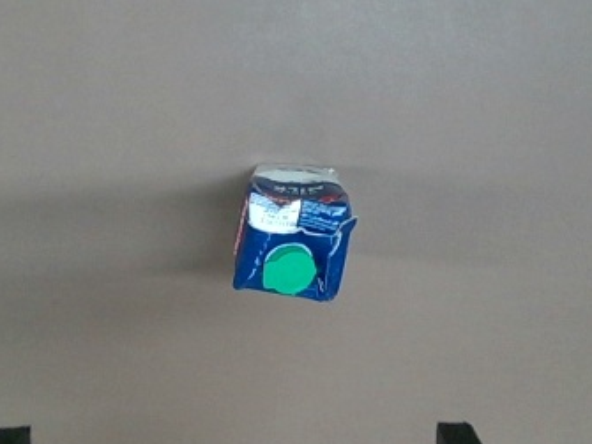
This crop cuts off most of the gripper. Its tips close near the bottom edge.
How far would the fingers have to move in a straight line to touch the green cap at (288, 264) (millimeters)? 267 mm
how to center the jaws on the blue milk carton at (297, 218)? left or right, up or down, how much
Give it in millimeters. right by 24 mm; up by 9 mm
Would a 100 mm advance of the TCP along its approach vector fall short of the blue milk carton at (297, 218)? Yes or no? yes
